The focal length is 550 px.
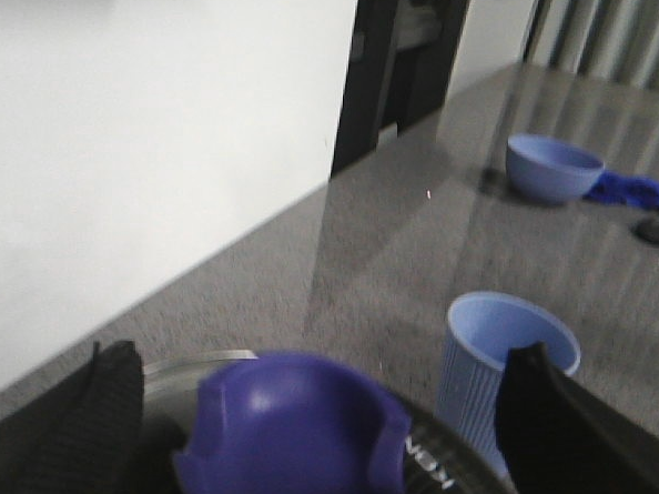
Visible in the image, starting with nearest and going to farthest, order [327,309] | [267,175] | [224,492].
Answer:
[224,492], [327,309], [267,175]

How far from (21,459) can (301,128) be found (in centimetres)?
61.0

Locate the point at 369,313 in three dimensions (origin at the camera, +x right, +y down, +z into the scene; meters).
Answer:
(0.039, 0.064, 0.531)

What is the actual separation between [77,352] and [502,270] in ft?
1.511

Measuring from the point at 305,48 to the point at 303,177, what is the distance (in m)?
0.172

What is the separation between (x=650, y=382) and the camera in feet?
1.680

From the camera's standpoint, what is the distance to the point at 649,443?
3.18 inches

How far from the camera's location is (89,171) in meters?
0.380

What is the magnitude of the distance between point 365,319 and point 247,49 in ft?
0.900

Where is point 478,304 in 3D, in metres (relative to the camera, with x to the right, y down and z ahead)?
(0.104, 0.040, 0.386)

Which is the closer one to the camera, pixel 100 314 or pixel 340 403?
pixel 340 403

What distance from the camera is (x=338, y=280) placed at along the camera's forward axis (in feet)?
1.871

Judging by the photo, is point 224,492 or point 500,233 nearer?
point 224,492

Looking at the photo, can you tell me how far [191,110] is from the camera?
457mm

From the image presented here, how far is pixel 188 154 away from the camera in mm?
475

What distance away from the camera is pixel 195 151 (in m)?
0.482

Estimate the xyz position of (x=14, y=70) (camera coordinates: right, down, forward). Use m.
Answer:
(-0.176, -0.099, 0.304)

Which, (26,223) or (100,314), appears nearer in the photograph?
(26,223)

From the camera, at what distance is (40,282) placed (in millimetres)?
376

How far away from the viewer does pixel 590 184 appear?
0.824 m

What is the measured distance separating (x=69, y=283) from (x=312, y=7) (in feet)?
1.233

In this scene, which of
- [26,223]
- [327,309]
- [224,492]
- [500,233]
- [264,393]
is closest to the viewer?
[224,492]

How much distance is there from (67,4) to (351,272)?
36.5 centimetres
